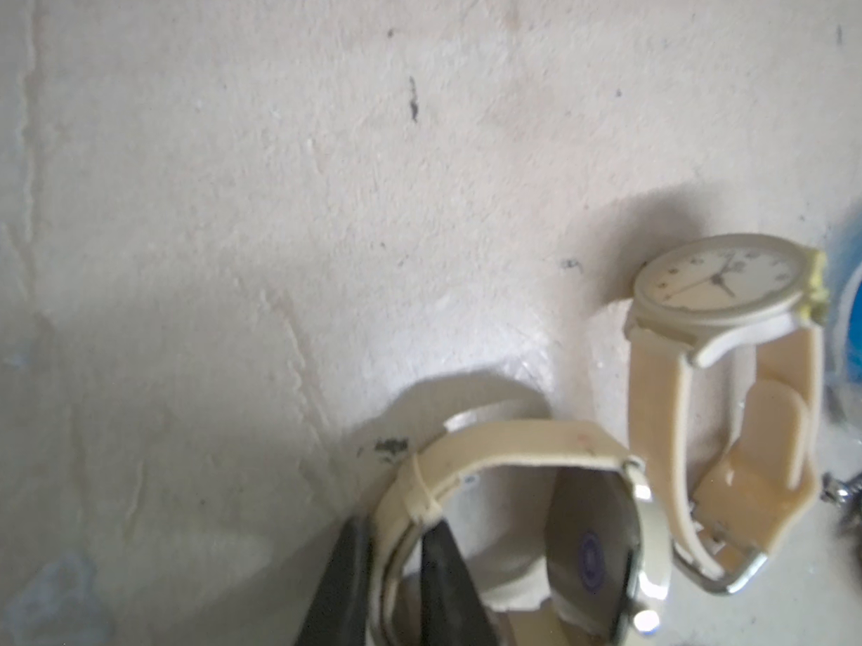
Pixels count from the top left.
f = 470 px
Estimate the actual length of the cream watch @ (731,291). 0.073 m.
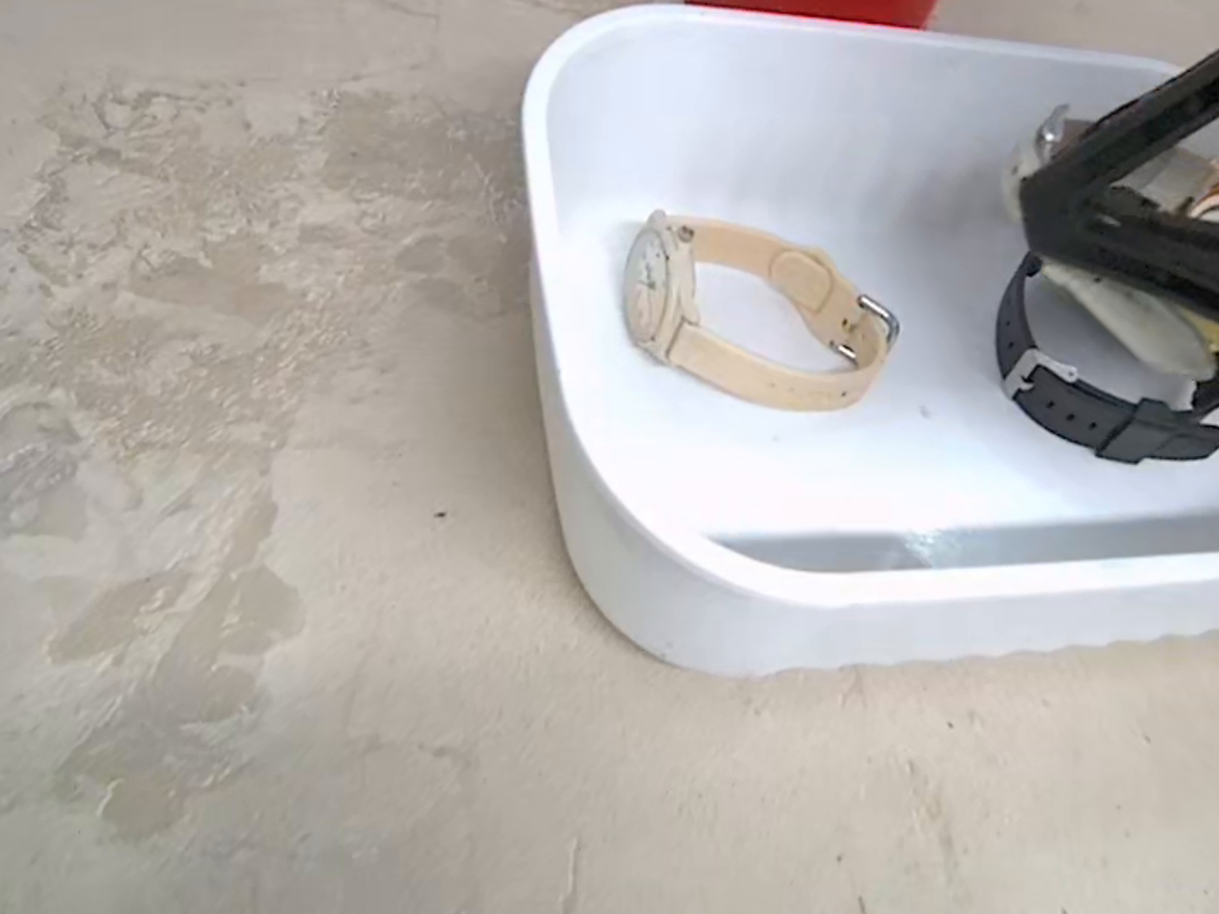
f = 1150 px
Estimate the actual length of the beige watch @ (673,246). 0.077 m.
